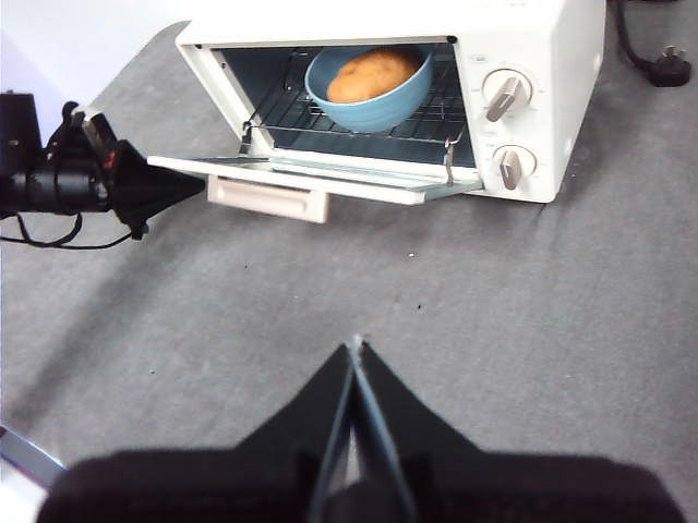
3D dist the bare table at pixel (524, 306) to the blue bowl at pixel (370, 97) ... 22.9 cm
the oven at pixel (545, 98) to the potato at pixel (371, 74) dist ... 15.1 cm
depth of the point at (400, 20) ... 37.4 cm
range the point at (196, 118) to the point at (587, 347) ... 66.5 cm
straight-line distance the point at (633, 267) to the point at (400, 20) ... 28.1 cm
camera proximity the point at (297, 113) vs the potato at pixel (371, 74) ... The potato at pixel (371, 74)
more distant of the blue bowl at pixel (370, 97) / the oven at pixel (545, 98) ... The blue bowl
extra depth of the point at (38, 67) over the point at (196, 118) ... 48.3 cm
